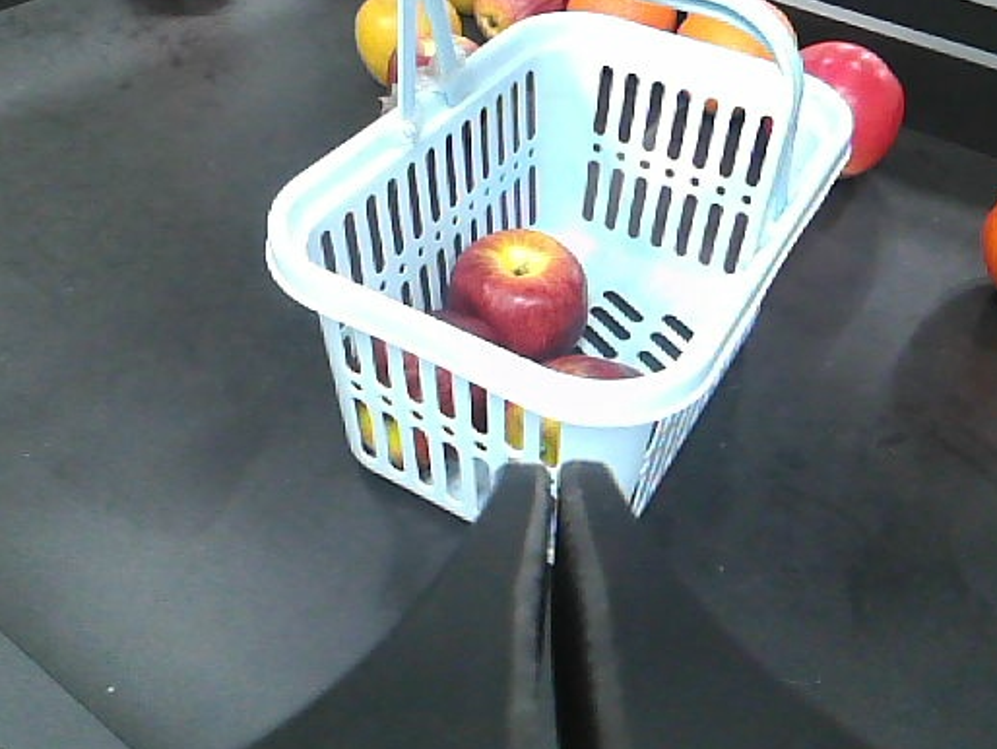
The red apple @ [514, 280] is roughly 7.6 cm across.
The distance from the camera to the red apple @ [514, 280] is 49.7 cm.
